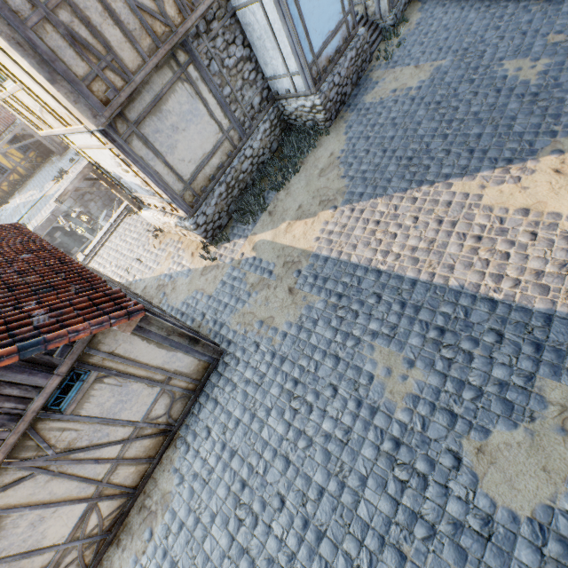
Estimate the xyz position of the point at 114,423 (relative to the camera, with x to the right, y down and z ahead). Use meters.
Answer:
(-3.00, 2.46, 5.01)

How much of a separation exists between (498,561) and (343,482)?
1.98 m

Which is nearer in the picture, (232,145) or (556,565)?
(556,565)

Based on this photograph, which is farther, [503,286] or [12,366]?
[503,286]

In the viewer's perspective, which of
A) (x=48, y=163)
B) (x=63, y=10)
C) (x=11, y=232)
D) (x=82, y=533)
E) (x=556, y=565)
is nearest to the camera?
(x=556, y=565)

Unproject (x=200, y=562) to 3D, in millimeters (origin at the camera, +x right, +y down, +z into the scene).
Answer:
(-1432, 4749, 4848)

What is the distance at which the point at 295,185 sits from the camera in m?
8.48

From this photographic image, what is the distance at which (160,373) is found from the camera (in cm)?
546

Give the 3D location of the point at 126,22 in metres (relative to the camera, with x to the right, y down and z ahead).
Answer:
(-2.98, -4.94, 5.37)

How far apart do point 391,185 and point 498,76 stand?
12.7ft

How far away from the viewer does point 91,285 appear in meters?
4.54

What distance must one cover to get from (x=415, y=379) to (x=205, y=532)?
4.57 metres

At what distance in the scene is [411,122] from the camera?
7.62m

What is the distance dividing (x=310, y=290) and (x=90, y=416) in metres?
4.65

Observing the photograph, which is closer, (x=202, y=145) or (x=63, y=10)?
(x=63, y=10)

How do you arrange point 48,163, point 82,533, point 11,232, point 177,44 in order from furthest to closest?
point 48,163 → point 11,232 → point 177,44 → point 82,533

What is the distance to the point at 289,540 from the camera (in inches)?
175

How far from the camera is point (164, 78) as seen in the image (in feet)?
21.9

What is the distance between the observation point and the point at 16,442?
371cm

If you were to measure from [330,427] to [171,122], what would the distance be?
7744mm

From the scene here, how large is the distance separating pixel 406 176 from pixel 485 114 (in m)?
2.26

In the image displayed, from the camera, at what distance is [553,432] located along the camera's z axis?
12.4 feet

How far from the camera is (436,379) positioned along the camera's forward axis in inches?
182
